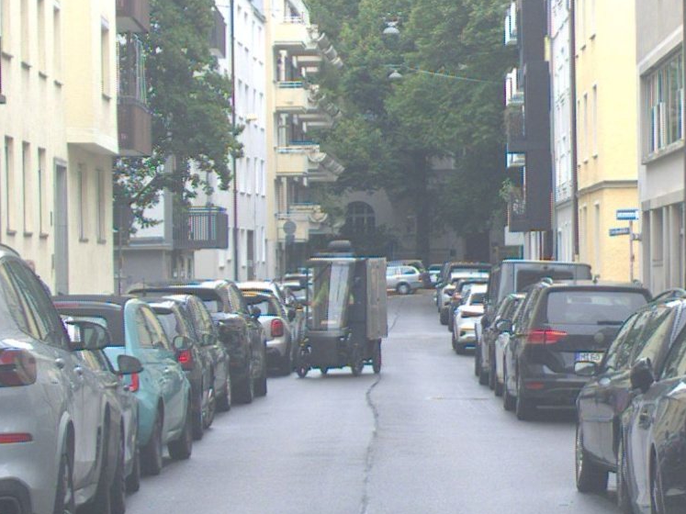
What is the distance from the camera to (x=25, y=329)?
15.7m

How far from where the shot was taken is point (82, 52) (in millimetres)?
57502

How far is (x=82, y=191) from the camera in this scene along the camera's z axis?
5678 centimetres

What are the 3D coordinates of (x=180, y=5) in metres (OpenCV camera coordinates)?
(-3.74, -5.72, 72.49)

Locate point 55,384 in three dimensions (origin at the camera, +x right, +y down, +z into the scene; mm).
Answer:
(-1432, 629, 15707)

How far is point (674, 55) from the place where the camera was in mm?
68416

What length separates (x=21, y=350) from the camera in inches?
613

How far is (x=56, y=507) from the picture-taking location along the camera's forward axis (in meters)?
15.6

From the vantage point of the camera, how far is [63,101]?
178 ft

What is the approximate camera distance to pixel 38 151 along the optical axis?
51.4 meters

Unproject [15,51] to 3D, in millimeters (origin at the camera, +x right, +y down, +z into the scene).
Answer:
(-5061, -3150, 48739)

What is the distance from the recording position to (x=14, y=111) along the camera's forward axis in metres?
47.1
